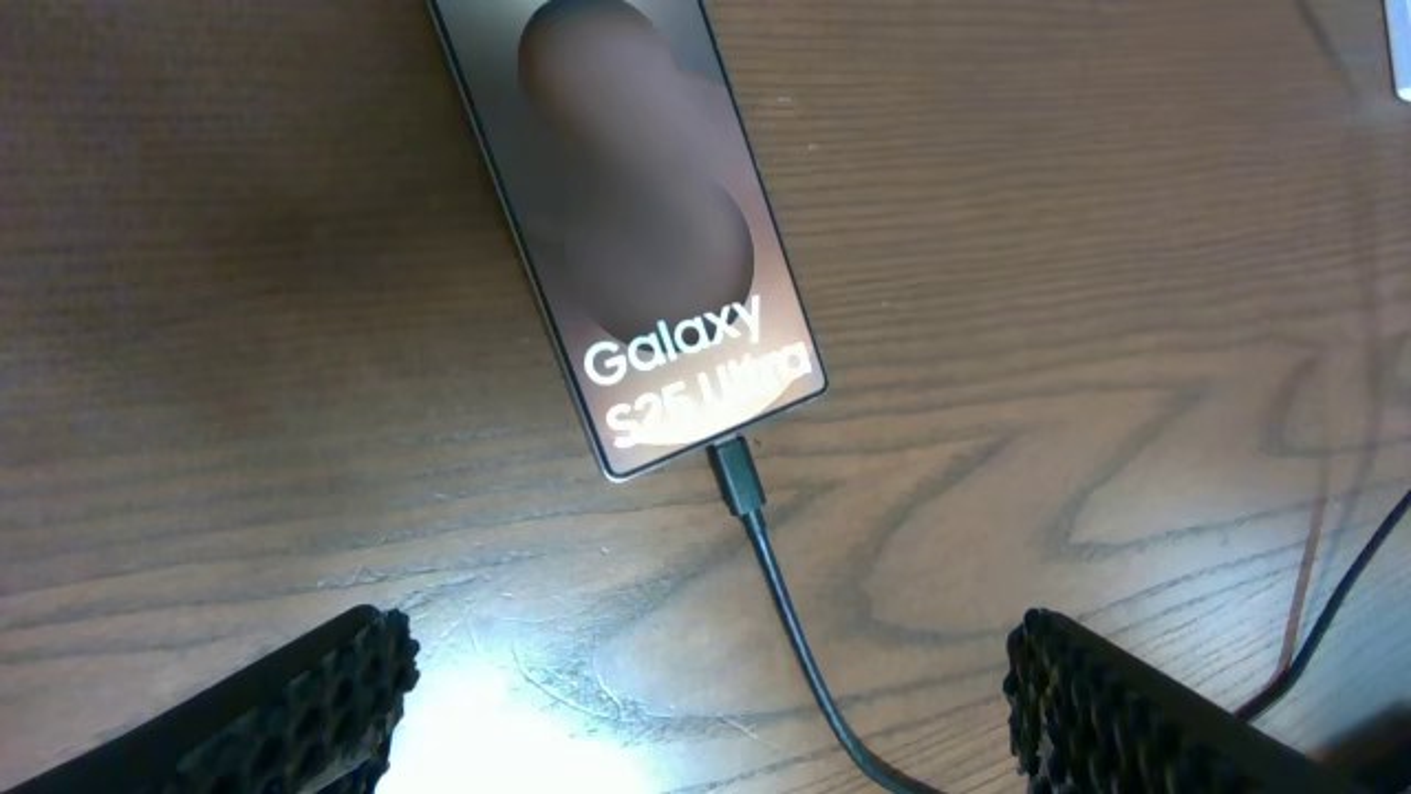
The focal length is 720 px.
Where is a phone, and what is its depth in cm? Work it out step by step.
Position in the image: (589, 76)
Opposite edges: (518, 243), (752, 156)
Apparent size = sqrt((752 - 518)**2 + (243 - 156)**2) = 250 px
Actual size ~ 7.6 cm
Distance from the camera = focal length * actual size / apparent size = 720 * 7.6 / 250 = 21.9 cm
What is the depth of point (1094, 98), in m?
0.291
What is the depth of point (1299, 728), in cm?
33.6
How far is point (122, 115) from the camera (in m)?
0.169
